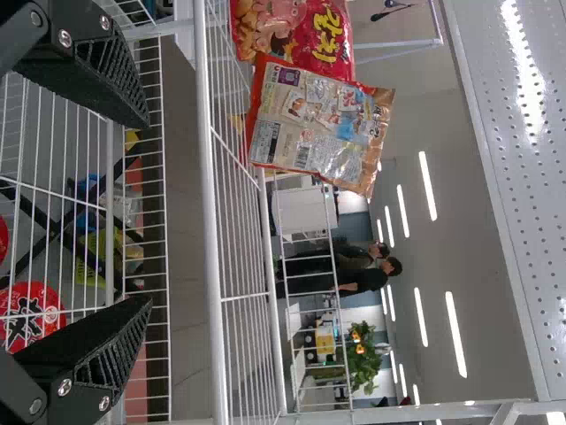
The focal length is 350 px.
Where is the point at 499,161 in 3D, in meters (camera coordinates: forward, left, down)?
(0.525, -0.322, -0.074)

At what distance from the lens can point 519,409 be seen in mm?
455

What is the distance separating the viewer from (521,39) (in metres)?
0.561

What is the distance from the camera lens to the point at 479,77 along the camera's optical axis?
0.555 m

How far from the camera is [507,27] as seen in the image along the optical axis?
0.567 meters

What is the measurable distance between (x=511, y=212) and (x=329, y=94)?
1.050ft

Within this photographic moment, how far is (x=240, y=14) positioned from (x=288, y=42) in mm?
86

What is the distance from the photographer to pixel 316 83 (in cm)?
51.7

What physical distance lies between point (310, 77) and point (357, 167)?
0.507 ft

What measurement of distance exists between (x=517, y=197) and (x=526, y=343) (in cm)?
20.5

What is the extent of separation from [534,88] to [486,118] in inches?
3.56

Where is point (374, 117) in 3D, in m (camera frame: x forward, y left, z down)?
(0.538, -0.135, -0.144)

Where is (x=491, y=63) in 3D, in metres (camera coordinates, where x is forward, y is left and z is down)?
(0.558, -0.330, -0.238)

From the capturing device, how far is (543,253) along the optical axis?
1.611 ft

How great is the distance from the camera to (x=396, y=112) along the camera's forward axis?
1.737 m

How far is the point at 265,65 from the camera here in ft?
1.672

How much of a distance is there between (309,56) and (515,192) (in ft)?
1.227

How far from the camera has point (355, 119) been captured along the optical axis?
0.534m
